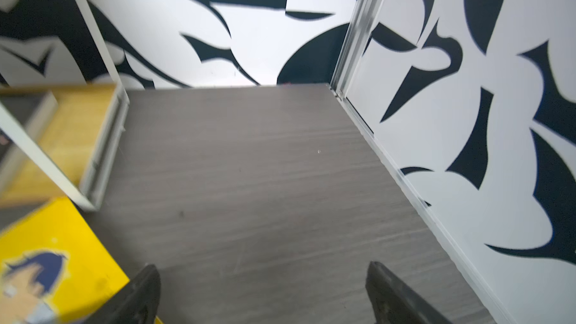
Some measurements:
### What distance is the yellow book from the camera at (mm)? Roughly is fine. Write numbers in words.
one hundred eighty-five millimetres

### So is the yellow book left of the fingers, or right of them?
left

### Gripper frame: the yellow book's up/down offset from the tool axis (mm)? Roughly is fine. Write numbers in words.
down: eighty-five millimetres

